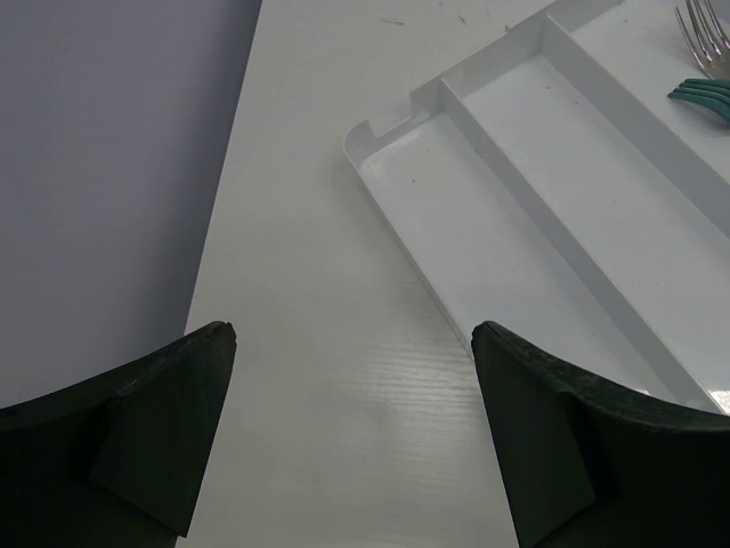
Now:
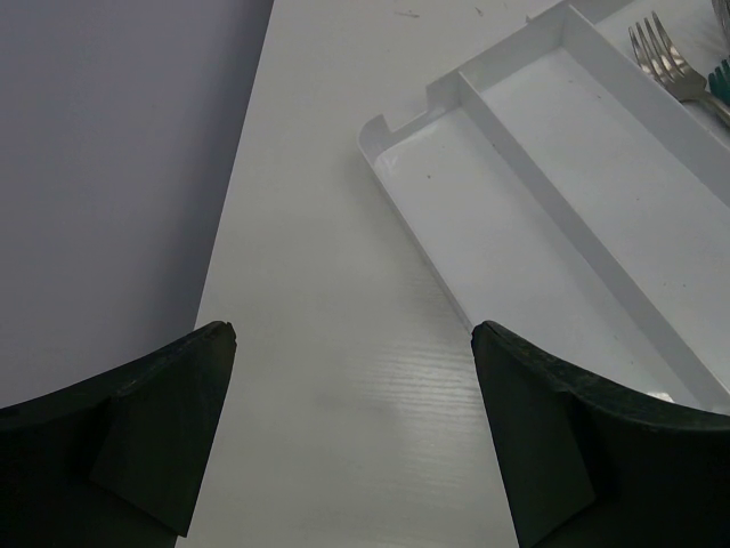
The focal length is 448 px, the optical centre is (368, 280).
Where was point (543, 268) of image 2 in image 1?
[526, 270]
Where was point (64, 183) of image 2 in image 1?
[50, 190]
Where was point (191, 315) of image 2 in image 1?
[179, 321]
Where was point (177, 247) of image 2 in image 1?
[164, 252]
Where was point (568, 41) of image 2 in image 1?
[547, 49]
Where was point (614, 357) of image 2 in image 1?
[595, 355]
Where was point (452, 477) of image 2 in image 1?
[440, 475]
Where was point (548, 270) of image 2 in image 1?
[530, 271]
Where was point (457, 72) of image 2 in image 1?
[440, 79]
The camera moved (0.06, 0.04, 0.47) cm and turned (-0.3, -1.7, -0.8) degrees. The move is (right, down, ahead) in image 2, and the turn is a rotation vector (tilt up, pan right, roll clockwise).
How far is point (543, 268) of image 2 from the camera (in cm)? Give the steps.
Same point in image 1: (526, 270)
Lens distortion: small
Without the rotation = (526, 270) rotated by (0.3, 1.7, 0.8) degrees = (541, 270)
Shift in x = 541 − 543 = -2 px, too small to triangulate
Estimated depth ≈ 25.9 cm
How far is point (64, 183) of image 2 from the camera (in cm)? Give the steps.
Same point in image 1: (50, 190)
Lens distortion: small
Without the rotation = (50, 190) rotated by (0.3, 1.7, 0.8) degrees = (71, 185)
Shift in x = 71 − 64 = 7 px, too small to triangulate
Estimated depth ≈ 24.8 cm
